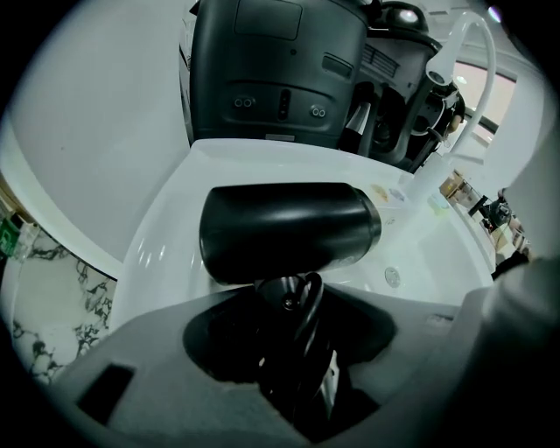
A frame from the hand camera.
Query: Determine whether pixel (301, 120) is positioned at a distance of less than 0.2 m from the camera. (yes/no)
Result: no
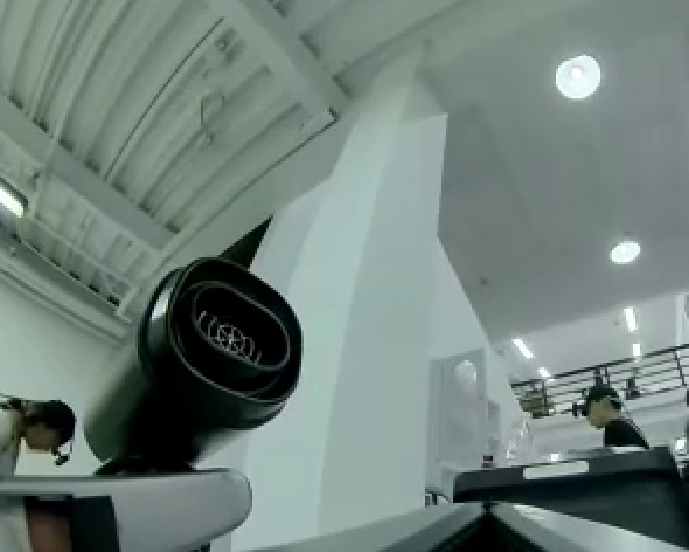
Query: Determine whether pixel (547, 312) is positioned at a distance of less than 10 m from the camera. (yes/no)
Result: yes
